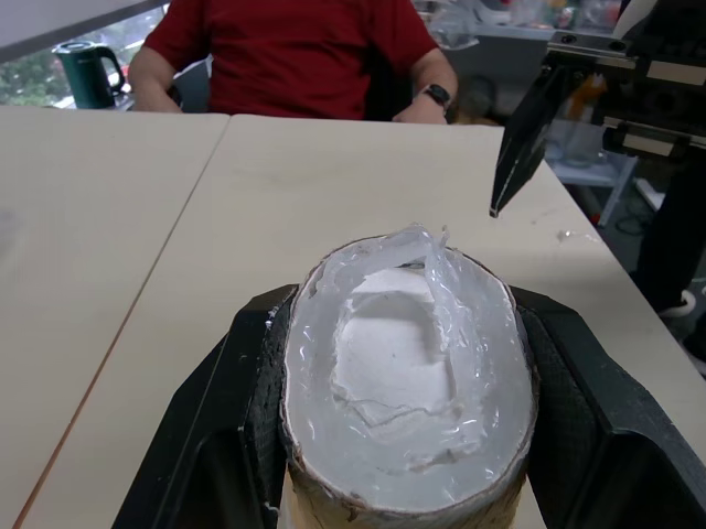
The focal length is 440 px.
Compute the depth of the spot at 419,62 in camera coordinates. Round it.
34in.
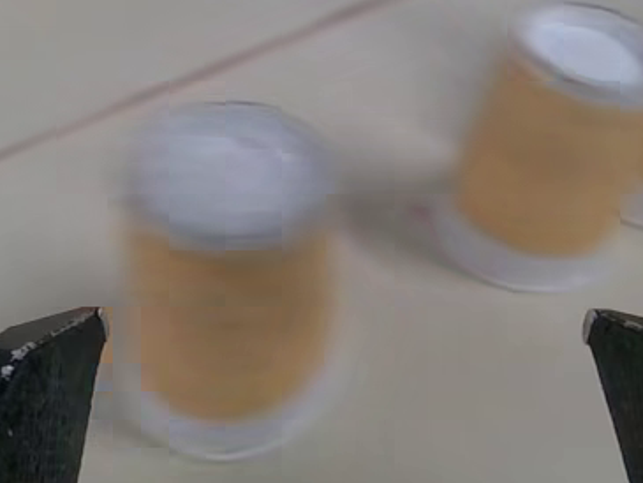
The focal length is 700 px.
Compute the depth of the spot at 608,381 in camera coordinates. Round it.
4in.
